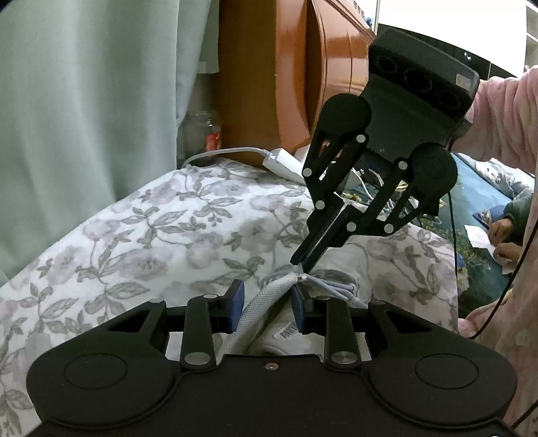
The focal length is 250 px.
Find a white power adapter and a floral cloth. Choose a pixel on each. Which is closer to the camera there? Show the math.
White power adapter: at (279, 161), depth ≈ 43.9 cm
Floral cloth: at (195, 231), depth ≈ 35.2 cm
Depths: 35.2 < 43.9
Closer: floral cloth
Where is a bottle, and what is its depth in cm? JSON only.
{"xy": [202, 128], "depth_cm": 48.2}
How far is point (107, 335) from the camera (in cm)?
5.8
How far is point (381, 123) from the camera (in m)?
0.170
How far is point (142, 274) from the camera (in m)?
0.281
